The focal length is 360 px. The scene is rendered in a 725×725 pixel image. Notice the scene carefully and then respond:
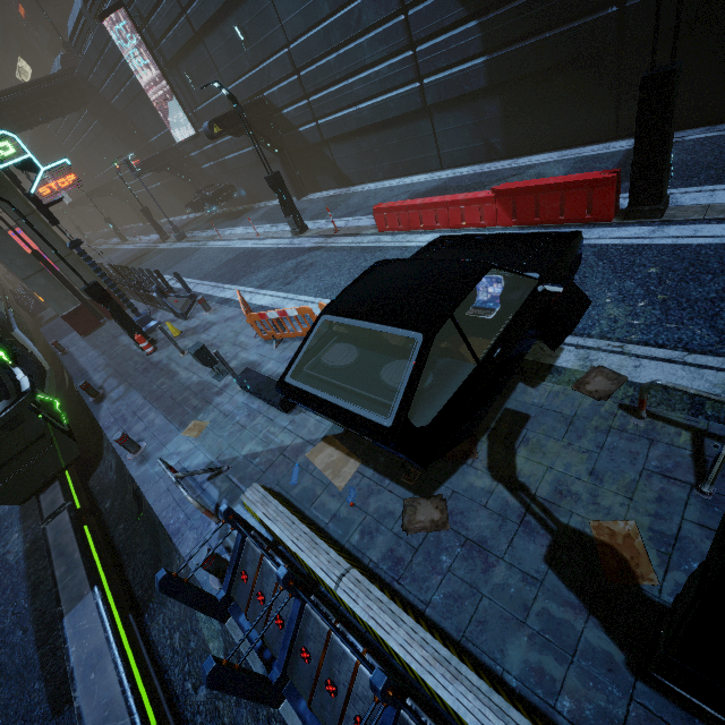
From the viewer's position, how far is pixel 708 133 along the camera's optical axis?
8969 mm

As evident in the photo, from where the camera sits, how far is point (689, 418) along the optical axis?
13.8 feet

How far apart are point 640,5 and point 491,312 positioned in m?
10.3

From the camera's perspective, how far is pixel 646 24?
28.6 feet

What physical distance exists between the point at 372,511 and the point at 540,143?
13.0 metres

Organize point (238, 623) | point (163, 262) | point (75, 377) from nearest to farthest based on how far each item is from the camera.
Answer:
1. point (238, 623)
2. point (75, 377)
3. point (163, 262)

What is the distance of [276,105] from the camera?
17766 millimetres

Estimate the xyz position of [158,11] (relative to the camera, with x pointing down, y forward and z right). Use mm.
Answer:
(-17893, 18500, -10435)

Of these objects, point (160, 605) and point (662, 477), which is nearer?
point (662, 477)

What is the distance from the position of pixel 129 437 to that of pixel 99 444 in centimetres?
336

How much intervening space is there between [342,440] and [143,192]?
137 ft

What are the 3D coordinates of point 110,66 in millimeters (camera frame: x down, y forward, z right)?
(-20174, 24688, -17166)

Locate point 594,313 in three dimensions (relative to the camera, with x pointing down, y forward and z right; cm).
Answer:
(-81, 597, 382)

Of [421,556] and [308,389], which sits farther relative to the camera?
[421,556]

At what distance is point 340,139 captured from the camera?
17.0m

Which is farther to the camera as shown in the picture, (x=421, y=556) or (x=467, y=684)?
(x=421, y=556)

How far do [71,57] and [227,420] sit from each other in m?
43.1

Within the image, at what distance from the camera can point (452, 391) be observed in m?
3.33

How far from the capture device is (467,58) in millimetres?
11516

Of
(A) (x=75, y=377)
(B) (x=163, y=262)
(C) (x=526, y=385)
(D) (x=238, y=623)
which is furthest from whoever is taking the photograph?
(B) (x=163, y=262)

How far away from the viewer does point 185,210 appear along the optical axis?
110 feet

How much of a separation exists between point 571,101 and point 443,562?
13.1 m

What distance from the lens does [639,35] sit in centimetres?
892
